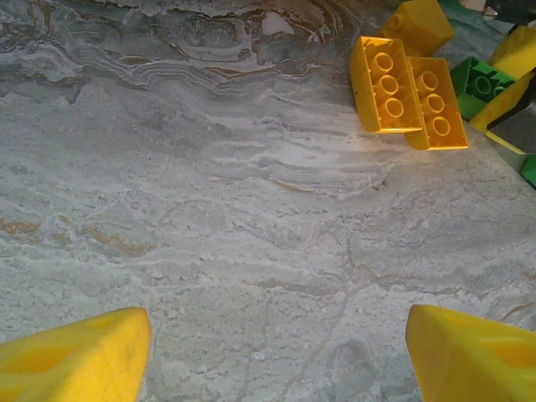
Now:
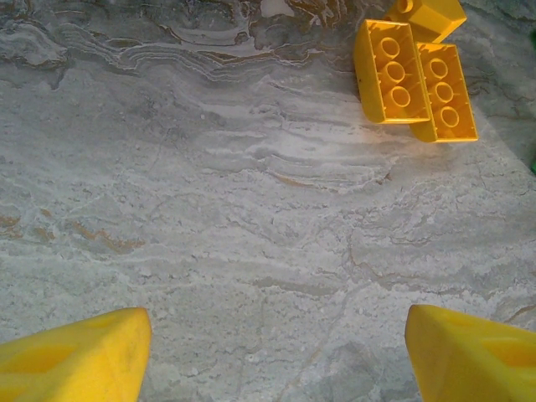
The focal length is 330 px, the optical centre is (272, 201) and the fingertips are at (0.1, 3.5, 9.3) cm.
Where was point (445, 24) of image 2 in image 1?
[435, 39]
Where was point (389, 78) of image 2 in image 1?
[383, 90]
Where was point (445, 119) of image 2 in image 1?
[437, 128]
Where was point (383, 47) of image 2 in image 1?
[378, 61]
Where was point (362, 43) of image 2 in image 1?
[357, 58]
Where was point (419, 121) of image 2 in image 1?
[412, 130]
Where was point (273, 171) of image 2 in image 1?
[276, 178]
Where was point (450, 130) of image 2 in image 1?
[442, 139]
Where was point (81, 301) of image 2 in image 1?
[97, 301]
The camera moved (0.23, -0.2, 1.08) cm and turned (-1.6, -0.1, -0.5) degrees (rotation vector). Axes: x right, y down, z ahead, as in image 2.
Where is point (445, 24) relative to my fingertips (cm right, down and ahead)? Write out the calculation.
In image 1: (435, 39)
Lens distortion: small
Without the rotation = (435, 39) rotated by (1.6, 0.1, 0.5) degrees = (440, 29)
Shift in x = 440 - 445 = -5 px, too small to triangulate
Estimated depth ~ 20.1 cm
Right of the camera ~ 10.8 cm
Down from the camera ~ -10.9 cm
Offset = (right, down, depth) - fingertips = (10.8, -10.9, 20.1) - (0.1, 3.5, 9.3) = (10.7, -14.4, 10.8) cm
Between the fingers? no
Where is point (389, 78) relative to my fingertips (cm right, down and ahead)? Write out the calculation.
In image 1: (383, 90)
Lens distortion: small
Without the rotation = (383, 90) rotated by (1.6, 0.1, 0.5) degrees = (386, 81)
Shift in x = 386 - 389 = -3 px, too small to triangulate
Estimated depth ~ 19.0 cm
Right of the camera = (x - centre x) * depth / focal length = (389 - 272) * 19.0 / 330 = 6.7 cm
Down from the camera = (y - centre y) * depth / focal length = (78 - 201) * 19.0 / 330 = -7.1 cm
Offset = (right, down, depth) - fingertips = (6.7, -7.1, 19.0) - (0.1, 3.5, 9.3) = (6.6, -10.6, 9.7) cm
Between the fingers? no
